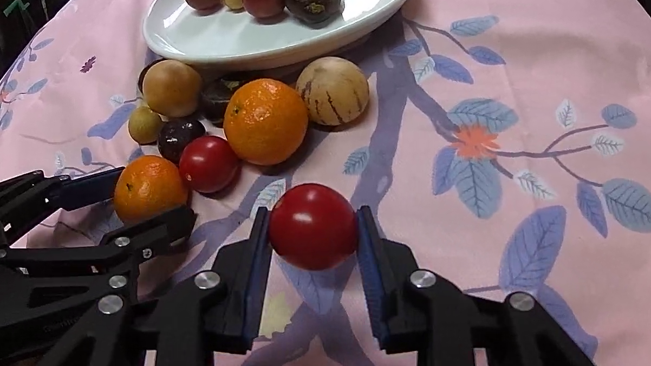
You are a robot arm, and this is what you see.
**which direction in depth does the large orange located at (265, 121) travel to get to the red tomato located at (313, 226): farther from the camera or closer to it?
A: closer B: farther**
A

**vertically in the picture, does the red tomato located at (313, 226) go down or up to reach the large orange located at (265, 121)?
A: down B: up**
B

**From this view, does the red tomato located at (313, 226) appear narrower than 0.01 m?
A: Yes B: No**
B

